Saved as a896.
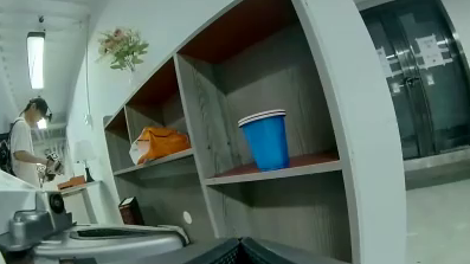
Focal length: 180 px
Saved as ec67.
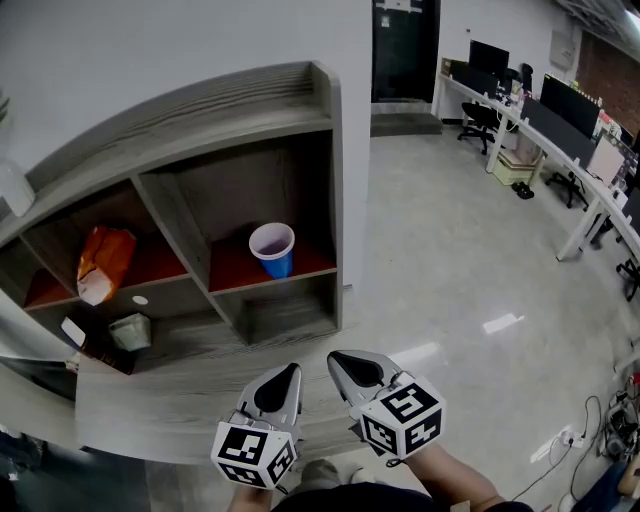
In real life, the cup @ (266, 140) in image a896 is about 8 centimeters long.
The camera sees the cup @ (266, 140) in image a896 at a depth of 25 centimeters.
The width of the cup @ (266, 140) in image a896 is 6 centimeters.
